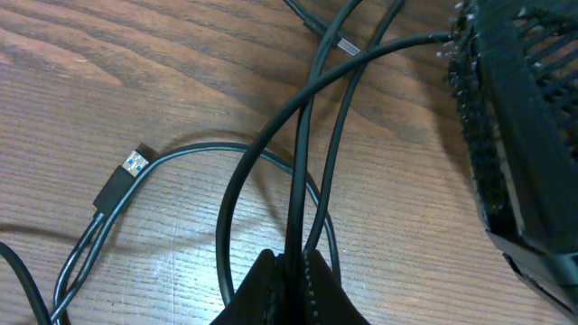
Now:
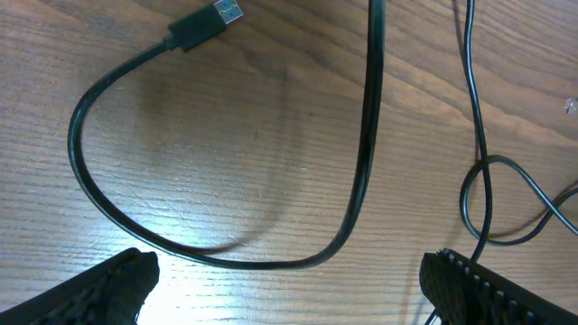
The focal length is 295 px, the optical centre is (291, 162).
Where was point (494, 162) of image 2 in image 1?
out of view
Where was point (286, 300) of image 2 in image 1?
out of view
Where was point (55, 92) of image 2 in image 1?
[368, 189]
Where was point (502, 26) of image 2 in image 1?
out of view
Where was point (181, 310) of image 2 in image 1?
out of view
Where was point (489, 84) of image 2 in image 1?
out of view
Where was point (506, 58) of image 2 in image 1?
out of view
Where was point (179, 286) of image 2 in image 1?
out of view
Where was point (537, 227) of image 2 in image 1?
out of view
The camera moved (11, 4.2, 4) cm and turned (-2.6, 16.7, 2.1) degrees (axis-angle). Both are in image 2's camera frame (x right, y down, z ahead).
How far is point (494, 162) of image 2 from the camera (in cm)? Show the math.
Match in image 1: out of view, so can't triangulate
Depth ~ 25.5 cm
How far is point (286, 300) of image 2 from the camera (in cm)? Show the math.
Match in image 1: out of view, so can't triangulate
Depth ~ 20.0 cm
